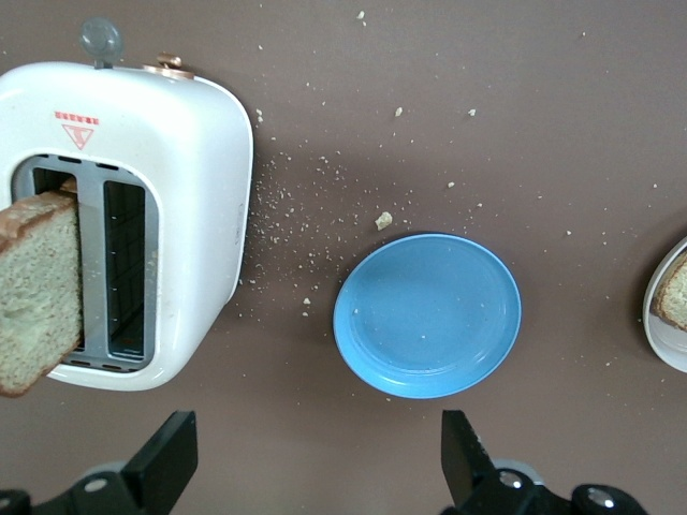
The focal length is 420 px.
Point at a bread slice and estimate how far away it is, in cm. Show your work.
Location: (41, 322)
Endpoints: (41, 194), (41, 374)
Size in pixels = 374 - 194 = 180 px
Real size ~ 11.1 cm
Depth = focal length * real size / size in pixels = 420 * 11.1 / 180 = 25.9 cm
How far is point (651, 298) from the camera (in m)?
0.431
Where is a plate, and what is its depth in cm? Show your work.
Location: (427, 310)
Endpoints: (334, 316), (521, 316)
Size in pixels = 521 - 334 = 187 px
Real size ~ 19.7 cm
Depth = focal length * real size / size in pixels = 420 * 19.7 / 187 = 44.2 cm
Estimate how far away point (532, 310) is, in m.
0.462
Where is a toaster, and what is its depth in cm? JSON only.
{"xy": [154, 140], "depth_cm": 23.8}
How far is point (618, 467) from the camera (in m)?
0.549
